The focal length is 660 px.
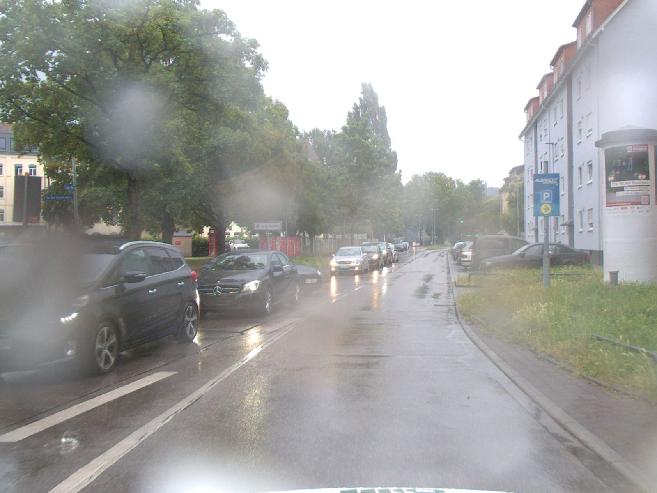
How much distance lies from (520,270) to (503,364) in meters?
16.7

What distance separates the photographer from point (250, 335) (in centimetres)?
1186

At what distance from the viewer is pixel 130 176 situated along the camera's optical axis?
18.5 meters

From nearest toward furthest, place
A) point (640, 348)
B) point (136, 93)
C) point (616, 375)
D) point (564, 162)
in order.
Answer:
point (616, 375) → point (640, 348) → point (136, 93) → point (564, 162)

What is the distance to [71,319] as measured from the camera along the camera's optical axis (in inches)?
311

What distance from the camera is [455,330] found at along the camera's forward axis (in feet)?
40.7

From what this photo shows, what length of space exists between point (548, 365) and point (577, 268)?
48.9 ft

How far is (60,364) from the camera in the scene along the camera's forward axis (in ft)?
25.3

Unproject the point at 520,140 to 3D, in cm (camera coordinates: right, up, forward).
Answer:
(2123, 1114, 7226)

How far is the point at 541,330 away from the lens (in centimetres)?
1005

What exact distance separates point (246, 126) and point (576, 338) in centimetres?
2816

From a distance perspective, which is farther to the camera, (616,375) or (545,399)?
(616,375)

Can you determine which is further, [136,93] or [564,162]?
[564,162]

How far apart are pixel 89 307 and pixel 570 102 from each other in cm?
4460

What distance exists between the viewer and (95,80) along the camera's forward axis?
1815 cm

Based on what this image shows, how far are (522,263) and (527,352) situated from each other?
17848 mm

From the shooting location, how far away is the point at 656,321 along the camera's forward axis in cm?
989

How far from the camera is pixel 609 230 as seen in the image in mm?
17269

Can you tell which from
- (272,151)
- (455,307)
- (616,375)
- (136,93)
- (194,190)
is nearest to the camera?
(616,375)

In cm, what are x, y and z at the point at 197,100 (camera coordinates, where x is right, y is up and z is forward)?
(-370, 394, 1898)

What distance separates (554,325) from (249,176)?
2585 centimetres

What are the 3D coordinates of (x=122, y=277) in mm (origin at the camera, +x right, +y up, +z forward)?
(-2725, -397, 8940)

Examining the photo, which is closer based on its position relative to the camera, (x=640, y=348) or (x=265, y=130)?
(x=640, y=348)
